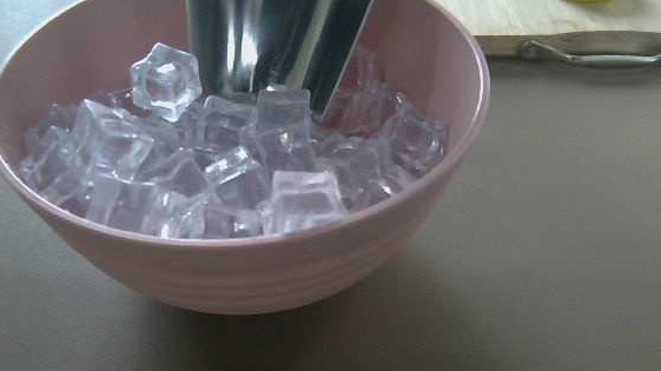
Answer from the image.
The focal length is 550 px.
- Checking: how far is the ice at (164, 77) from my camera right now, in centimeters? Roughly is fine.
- About 26 centimeters from the camera.
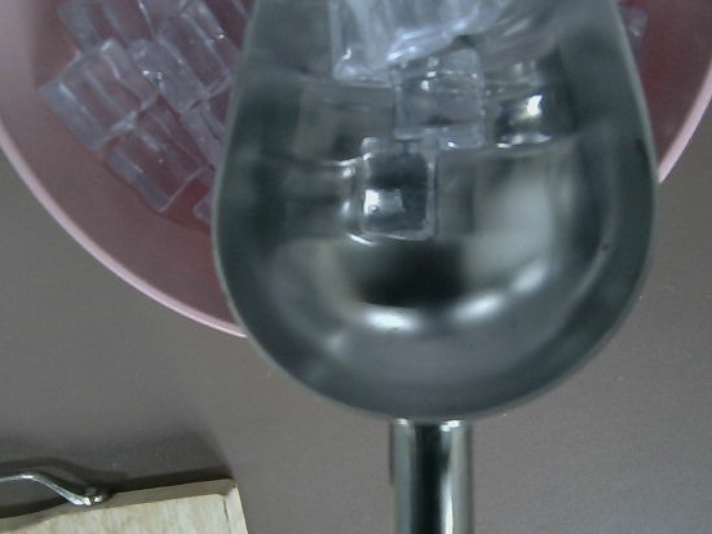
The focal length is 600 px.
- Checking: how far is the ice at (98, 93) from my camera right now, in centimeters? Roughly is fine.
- About 19 centimeters from the camera.
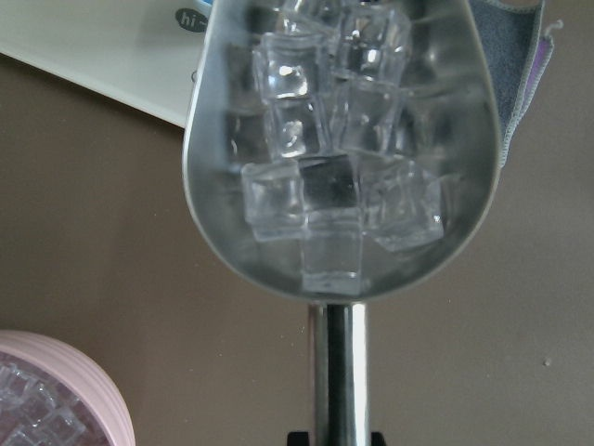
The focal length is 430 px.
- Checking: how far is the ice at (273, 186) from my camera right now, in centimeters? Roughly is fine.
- About 13 centimeters from the camera.
